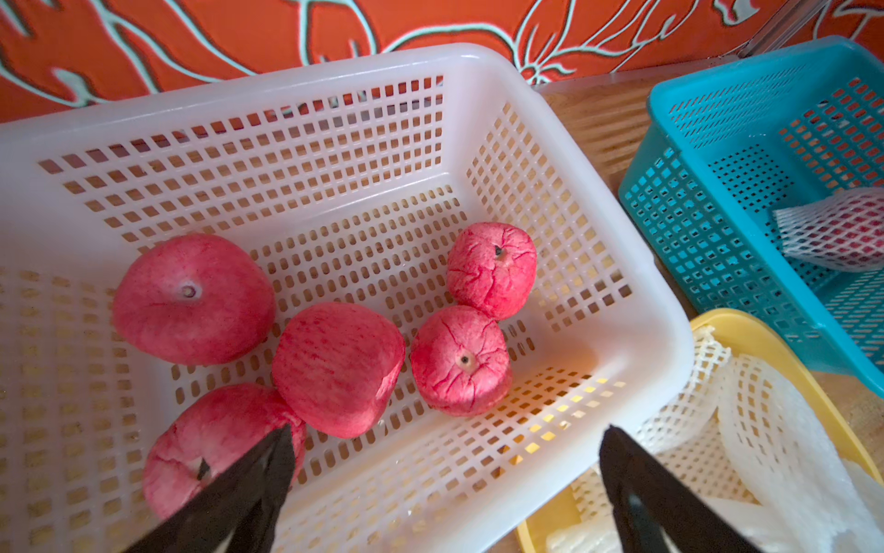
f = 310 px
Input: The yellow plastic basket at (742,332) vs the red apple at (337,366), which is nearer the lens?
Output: the red apple
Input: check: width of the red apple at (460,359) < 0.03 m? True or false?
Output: false
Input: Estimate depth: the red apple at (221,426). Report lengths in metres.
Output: 0.153 m
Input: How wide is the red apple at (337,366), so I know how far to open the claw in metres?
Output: 0.069 m
